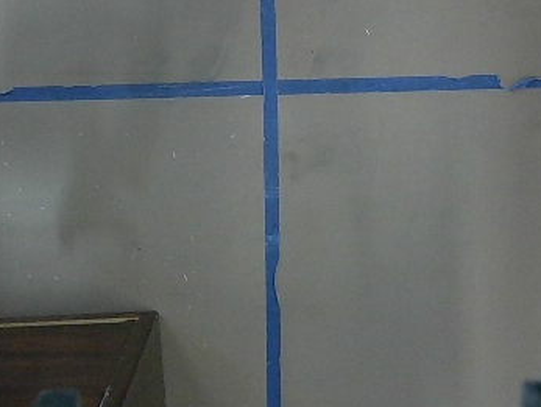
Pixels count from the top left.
The z-distance from the camera to the point at (388, 318) is 51.8 centimetres.
The scene depth at the point at (159, 370) is 51.4 centimetres.
The camera is separated from the point at (518, 100) by 48.7 centimetres.
The point at (337, 393) is at a depth of 52.8 centimetres.
